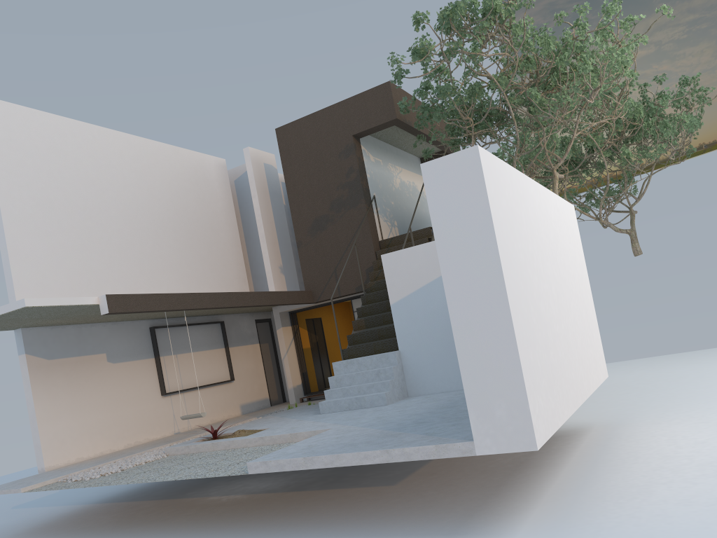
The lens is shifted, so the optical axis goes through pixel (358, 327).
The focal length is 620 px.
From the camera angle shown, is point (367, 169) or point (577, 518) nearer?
point (577, 518)

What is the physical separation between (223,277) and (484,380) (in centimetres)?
966

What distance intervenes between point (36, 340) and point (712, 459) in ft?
29.9

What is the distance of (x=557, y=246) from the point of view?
678 cm

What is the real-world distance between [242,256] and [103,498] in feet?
20.4

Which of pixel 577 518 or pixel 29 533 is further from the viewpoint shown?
pixel 29 533

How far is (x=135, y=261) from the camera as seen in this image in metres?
11.4

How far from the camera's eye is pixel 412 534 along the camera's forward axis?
207 inches

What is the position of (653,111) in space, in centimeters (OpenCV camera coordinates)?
(689, -505, 1444)

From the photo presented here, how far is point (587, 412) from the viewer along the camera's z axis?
955cm

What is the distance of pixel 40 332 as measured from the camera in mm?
9569

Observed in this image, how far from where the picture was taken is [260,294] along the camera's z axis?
11.3 meters

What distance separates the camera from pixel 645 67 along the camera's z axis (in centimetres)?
1981

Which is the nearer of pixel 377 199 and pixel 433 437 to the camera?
pixel 433 437

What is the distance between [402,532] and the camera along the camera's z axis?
17.7 feet

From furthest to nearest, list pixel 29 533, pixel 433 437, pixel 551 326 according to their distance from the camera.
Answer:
pixel 29 533 → pixel 551 326 → pixel 433 437

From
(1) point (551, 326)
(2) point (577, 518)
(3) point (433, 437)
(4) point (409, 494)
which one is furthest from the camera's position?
(4) point (409, 494)

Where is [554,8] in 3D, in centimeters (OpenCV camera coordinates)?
(684, -1112, 2154)

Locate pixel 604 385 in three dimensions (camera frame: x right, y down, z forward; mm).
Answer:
(4882, 1154, 12263)

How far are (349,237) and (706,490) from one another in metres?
8.51

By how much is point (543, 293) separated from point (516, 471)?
2120 millimetres

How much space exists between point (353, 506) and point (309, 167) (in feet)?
26.4

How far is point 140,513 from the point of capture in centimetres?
831
